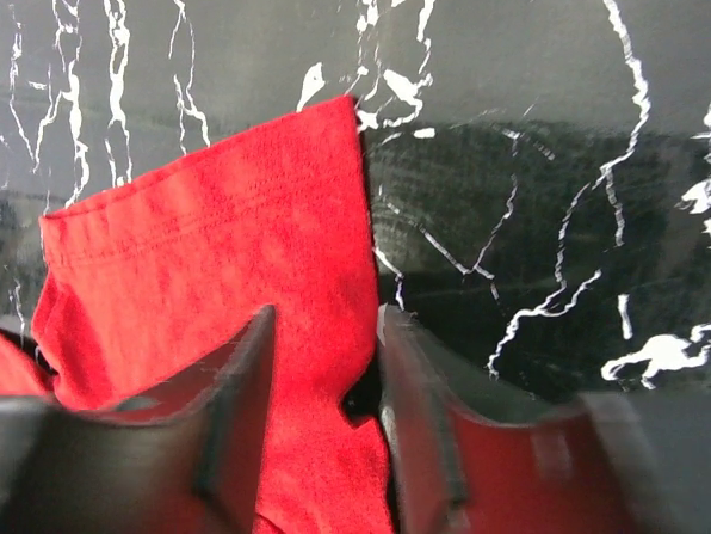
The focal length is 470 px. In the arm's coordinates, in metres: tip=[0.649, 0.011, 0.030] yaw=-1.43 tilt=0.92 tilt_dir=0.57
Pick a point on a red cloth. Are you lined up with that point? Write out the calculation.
Red cloth: pixel (166, 259)
Going straight down, the gripper lands at: (347, 306)
Offset right in the picture ≈ -0.090 m
Offset up in the picture ≈ 0.013 m
Picture right, in the arm's axes = (cos(yaw), sin(yaw)) = (cos(-1.43), sin(-1.43)) = (0.140, -0.990)
Picture up, in the arm's axes = (-sin(yaw), cos(yaw)) = (0.990, 0.140)
Move = offset right × picture right + offset up × picture up = -0.090 × (0.140, -0.990) + 0.013 × (0.990, 0.140) = (0.000, 0.091) m
Goal = tip + move = (0.649, 0.011) + (0.000, 0.091) = (0.649, 0.102) m
Distance to move = √(0.000² + 0.091²) = 0.091 m
Lined up (within 0.02 m)? 0.091 ≥ 0.02, so no
